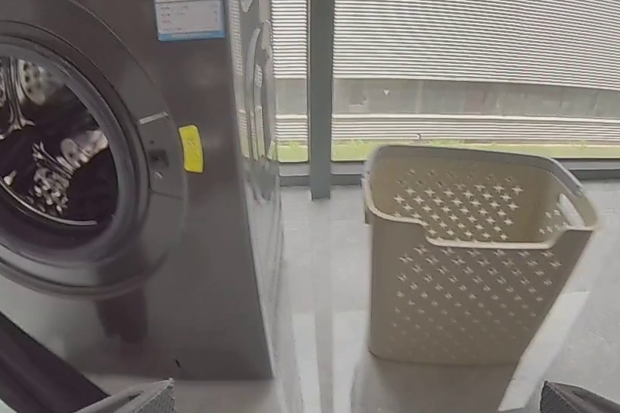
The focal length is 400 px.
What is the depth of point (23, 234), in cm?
48.7
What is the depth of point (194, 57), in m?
0.365
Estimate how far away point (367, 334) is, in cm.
72.3
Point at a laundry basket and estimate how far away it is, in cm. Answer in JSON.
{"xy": [480, 280], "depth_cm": 58.9}
